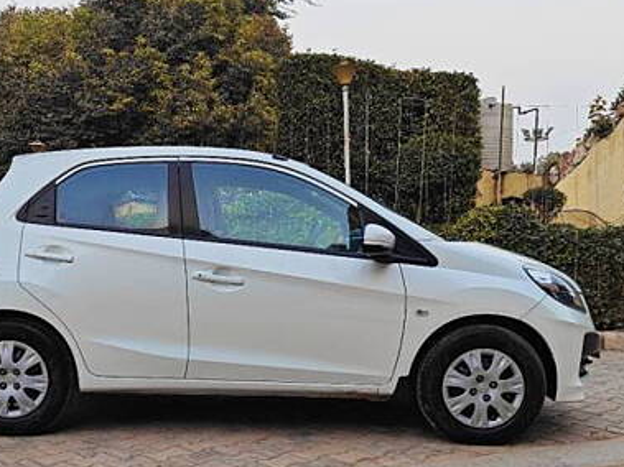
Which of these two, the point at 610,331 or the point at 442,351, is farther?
the point at 610,331

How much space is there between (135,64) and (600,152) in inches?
382

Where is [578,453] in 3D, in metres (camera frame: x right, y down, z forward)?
(1.38, 1.14, 4.50)

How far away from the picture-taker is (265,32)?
2394 centimetres

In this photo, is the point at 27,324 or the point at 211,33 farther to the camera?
the point at 211,33

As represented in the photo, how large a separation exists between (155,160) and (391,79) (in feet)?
33.0

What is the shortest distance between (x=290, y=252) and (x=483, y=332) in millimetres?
1111

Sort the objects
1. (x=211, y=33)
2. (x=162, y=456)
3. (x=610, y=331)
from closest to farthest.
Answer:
(x=162, y=456) < (x=610, y=331) < (x=211, y=33)

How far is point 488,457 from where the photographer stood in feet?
14.3

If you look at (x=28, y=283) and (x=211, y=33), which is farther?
(x=211, y=33)

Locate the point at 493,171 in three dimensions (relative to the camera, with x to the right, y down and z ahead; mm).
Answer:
(3439, -1162, 16823)

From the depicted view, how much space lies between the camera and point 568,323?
15.4ft

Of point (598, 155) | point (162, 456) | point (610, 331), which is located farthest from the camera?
point (598, 155)

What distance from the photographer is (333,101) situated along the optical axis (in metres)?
14.2

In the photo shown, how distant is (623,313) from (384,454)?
15.7ft

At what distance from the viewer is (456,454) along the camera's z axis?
4.42 meters

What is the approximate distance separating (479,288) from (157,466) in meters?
1.92

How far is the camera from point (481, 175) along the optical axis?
598 inches

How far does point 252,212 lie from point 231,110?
14411mm

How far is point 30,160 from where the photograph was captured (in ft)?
16.5

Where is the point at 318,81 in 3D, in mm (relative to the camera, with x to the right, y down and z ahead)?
(99, -2451, 14225)

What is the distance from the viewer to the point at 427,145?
46.5 ft

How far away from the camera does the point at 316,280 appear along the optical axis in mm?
4658
